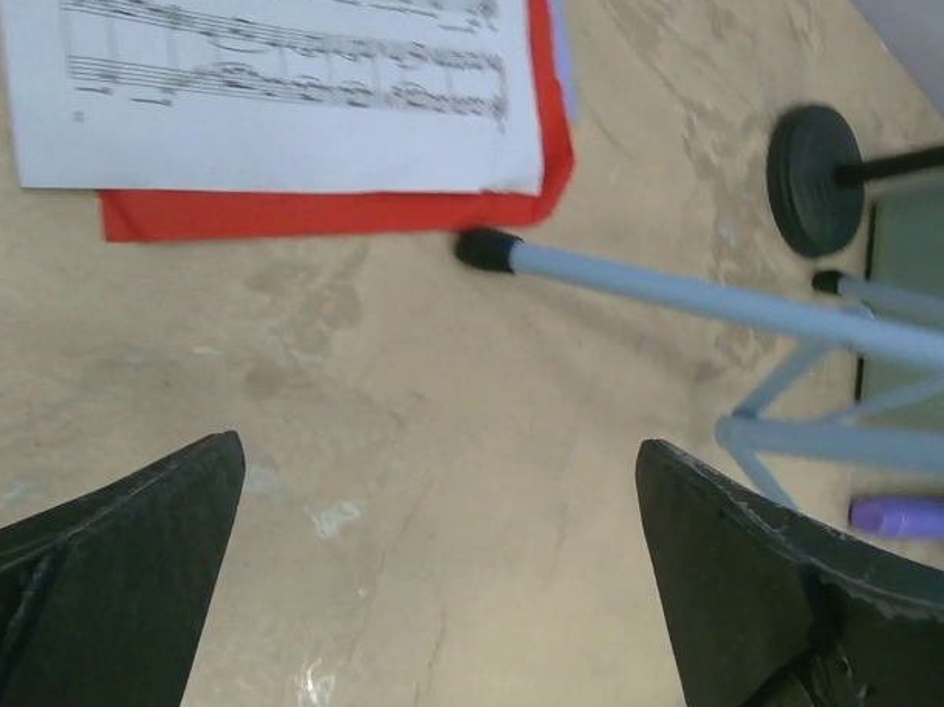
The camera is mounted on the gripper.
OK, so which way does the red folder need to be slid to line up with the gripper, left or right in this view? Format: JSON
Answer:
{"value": "right"}
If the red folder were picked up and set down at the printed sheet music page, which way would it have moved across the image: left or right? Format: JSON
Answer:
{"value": "right"}
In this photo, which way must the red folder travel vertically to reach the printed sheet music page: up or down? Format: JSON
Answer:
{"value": "up"}
